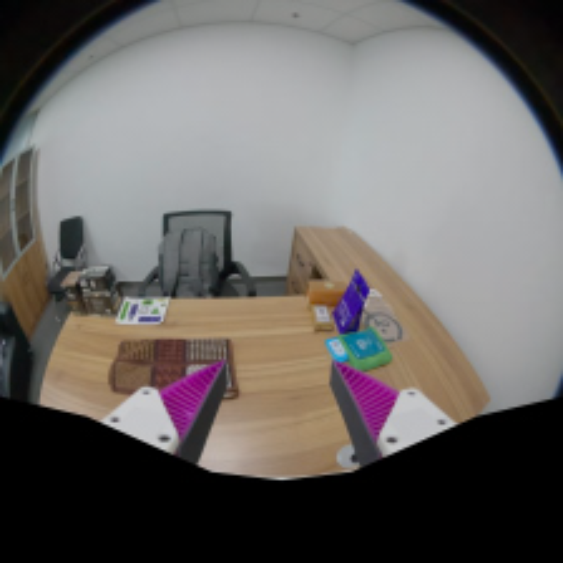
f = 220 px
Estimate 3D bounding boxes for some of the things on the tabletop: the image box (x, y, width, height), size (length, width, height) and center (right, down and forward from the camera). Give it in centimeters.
1. green book: [339, 327, 53, 45]; [15.2, 12.2, 3.1]; [26.2, 21.7, 62.7] cm

